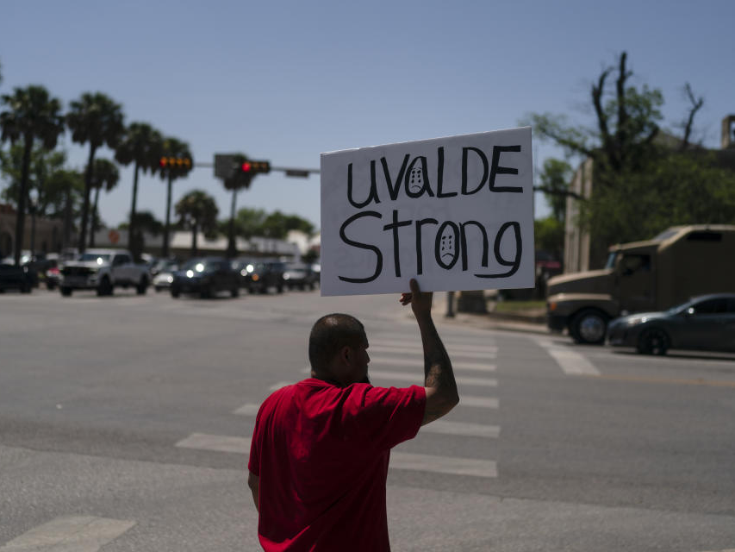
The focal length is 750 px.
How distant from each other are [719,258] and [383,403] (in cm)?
1977

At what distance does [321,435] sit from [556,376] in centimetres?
1078

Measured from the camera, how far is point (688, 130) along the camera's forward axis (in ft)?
118

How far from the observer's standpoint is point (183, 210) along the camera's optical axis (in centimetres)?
7915

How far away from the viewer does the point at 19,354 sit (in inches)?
517

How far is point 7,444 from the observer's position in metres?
7.24

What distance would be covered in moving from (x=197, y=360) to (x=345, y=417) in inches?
438

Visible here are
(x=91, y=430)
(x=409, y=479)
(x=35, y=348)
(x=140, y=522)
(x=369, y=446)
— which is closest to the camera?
(x=369, y=446)

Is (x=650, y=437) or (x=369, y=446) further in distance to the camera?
(x=650, y=437)

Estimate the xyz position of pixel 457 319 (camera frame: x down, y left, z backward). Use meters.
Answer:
(1.61, -3.32, -27.94)

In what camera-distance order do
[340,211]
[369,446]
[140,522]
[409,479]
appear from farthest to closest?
[409,479]
[140,522]
[340,211]
[369,446]

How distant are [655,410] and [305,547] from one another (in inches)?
325

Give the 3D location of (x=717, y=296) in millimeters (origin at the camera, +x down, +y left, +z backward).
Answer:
(439, -7581, -16288)

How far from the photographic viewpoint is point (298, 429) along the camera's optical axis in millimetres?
2539

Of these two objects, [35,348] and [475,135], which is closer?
[475,135]

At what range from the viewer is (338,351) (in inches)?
101

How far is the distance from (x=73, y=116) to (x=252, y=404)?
4586 cm

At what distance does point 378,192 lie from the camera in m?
2.90

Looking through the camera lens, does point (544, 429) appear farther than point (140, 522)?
Yes

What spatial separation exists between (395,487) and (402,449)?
128 centimetres

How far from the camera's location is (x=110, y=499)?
224 inches

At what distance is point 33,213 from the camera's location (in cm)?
5970

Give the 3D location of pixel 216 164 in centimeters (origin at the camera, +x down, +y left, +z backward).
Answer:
(-404, 546, -2735)
